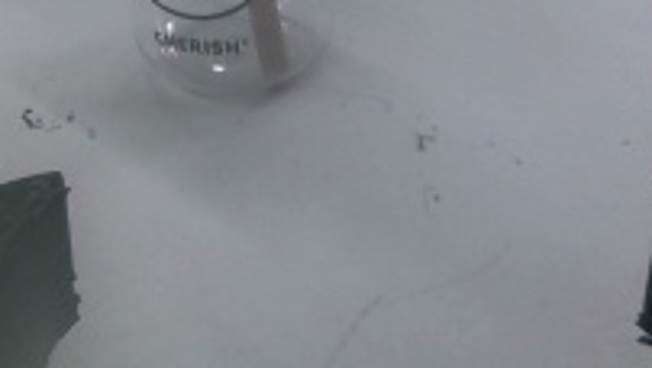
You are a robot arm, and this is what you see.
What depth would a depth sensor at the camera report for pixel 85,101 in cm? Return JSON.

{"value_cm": 24.0}

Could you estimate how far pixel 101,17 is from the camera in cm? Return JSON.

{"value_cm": 27.9}

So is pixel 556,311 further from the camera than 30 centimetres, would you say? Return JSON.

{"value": false}

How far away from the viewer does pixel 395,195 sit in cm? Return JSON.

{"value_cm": 20.7}

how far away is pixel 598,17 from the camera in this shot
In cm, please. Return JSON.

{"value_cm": 27.6}

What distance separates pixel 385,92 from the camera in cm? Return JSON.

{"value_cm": 24.2}

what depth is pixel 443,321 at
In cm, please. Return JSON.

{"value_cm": 17.6}

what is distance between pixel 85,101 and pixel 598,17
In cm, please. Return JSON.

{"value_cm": 19.7}

